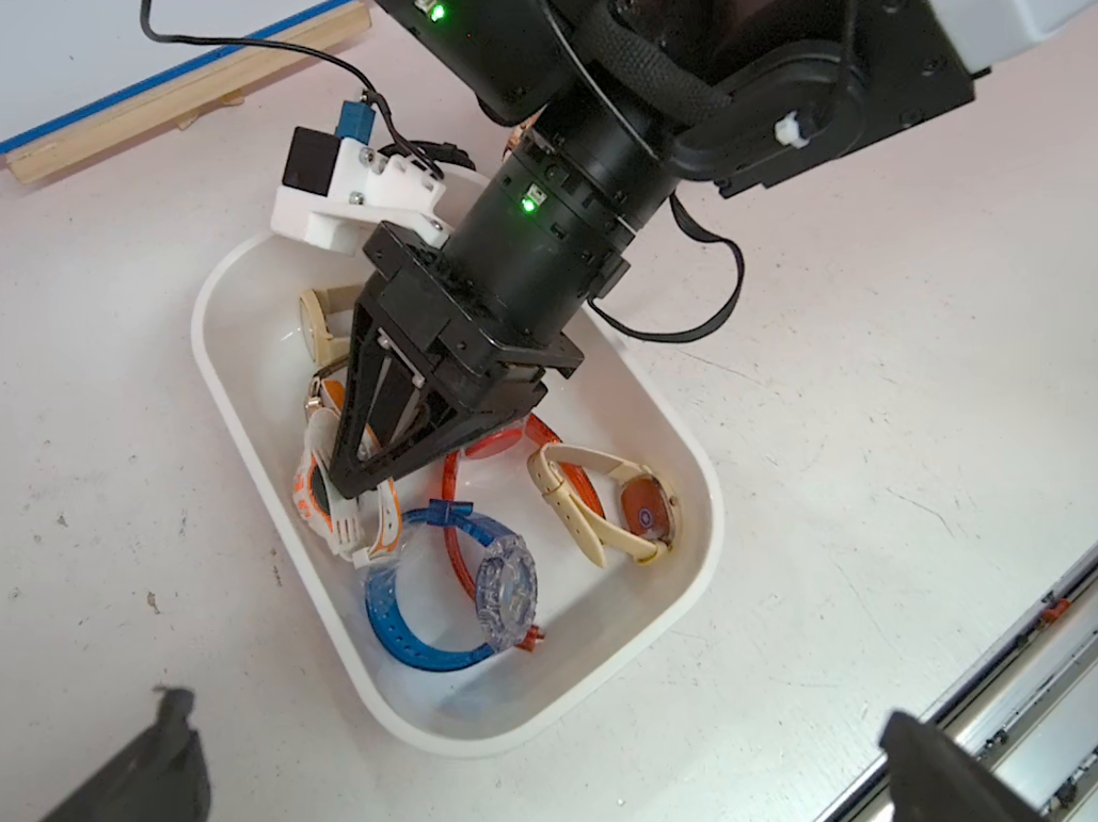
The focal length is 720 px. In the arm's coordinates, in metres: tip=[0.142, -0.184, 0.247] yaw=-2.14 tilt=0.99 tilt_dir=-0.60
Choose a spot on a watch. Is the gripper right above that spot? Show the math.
Watch: at (505, 577)
Where the gripper would land: (507, 788)
Offset right in the picture ≈ -0.004 m
Offset up in the picture ≈ 0.072 m
Picture right, in the arm's axes = (cos(yaw), sin(yaw)) = (cos(-2.14), sin(-2.14)) = (-0.539, -0.842)
Picture up, in the arm's axes = (-sin(yaw), cos(yaw)) = (0.842, -0.539)
Move = offset right * picture right + offset up * picture up = -0.004 * (-0.539, -0.842) + 0.072 * (0.842, -0.539) = (0.063, -0.035) m
Goal = tip + move = (0.142, -0.184) + (0.063, -0.035) = (0.205, -0.219) m
Length of the move = sqrt(0.063^2 + (-0.035)^2) = 0.072 m
Lined up (within 0.02 m)? 0.072 >= 0.02, so no
